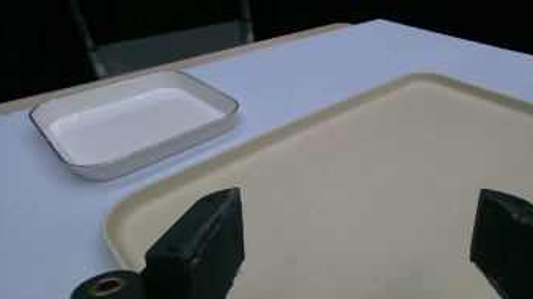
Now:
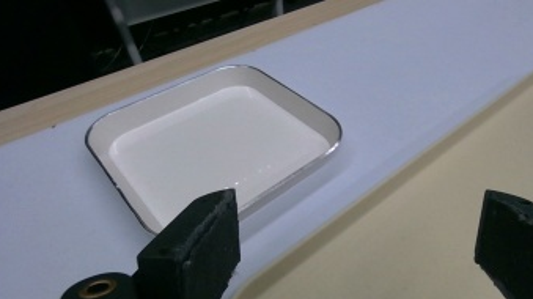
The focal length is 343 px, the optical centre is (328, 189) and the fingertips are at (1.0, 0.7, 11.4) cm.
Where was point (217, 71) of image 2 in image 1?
[152, 75]
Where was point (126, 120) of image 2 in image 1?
[68, 106]
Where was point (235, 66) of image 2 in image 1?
[167, 72]
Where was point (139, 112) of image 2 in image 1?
[80, 101]
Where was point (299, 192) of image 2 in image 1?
[198, 149]
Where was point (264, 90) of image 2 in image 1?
[189, 89]
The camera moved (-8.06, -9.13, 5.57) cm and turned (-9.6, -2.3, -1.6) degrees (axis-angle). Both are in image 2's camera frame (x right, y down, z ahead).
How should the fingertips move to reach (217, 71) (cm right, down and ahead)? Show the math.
Same point in image 1: (152, 75)
Lens distortion: small
With the camera's turn undone = (152, 75) rotated by (9.6, 2.3, 1.6) degrees = (161, 5)
Disparity in y = 5 - 71 = -66 px
Pixels from centre = 5 - 189 = -184 px
Depth = (focal length · move down - pixels from centre · move ahead) / disparity = (343 · (-9.13) - (-184) · 5.57) / (-66) = (-3131.59 - (-1024.88)) / (-66) = -2106.71 / (-66) = 31.9 cm
Right of the camera = (x - centre x) · depth / focal length = (217 - 328) · 31.9 / 343 = -10.3 cm
Down from the camera = (y - centre y) · depth / focal length = (71 - 189) · 31.9 / 343 = -11.0 cm
Offset = (right, down, depth) - fingertips = (-10.3, -11.0, 31.9) - (1.0, 0.7, 11.4) = (-11.3, -11.7, 20.5) cm
Would closing now pinch that exact spot? no
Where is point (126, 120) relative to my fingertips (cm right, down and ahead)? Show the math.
Same point in image 1: (68, 106)
Lens distortion: small
With the camera's turn undone = (68, 106) rotated by (9.6, 2.3, 1.6) degrees = (78, 38)
Disparity in y = 38 - 120 = -82 px
Pixels from centre = 38 - 189 = -151 px
Depth = (focal length · move down - pixels from centre · move ahead) / disparity = (343 · (-9.13) - (-151) · 5.57) / (-82) = (-3131.59 - (-841.07)) / (-82) = -2290.52 / (-82) = 27.9 cm
Right of the camera ≈ -16.6 cm
Down from the camera ≈ -5.7 cm
Offset = (right, down, depth) - fingertips = (-16.6, -5.7, 27.9) - (1.0, 0.7, 11.4) = (-17.6, -6.4, 16.5) cm
Would closing now pinch that exact spot? no
